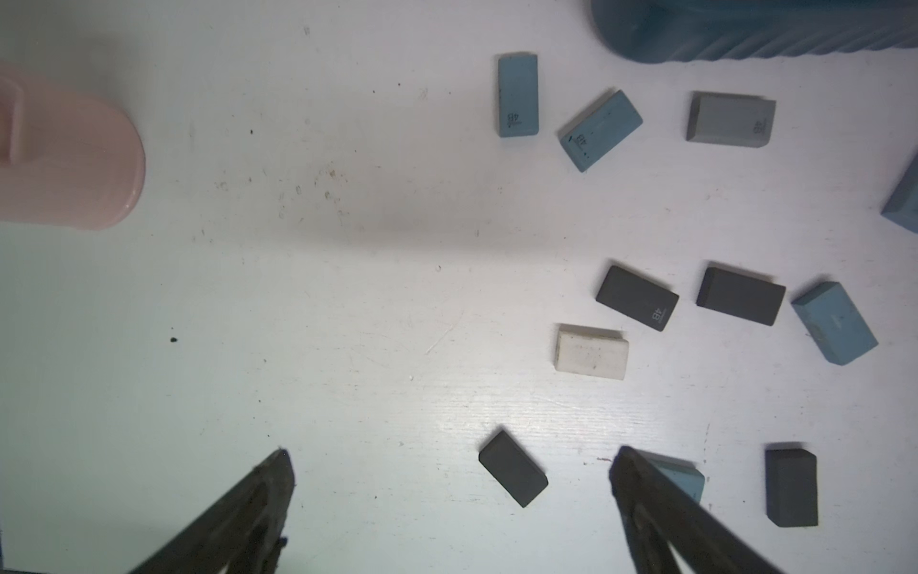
[request] Give me the longest visible dimension of the black eraser at (629, 293). [cm] A rough figure will do. Don't use digits.
[reply] five centimetres
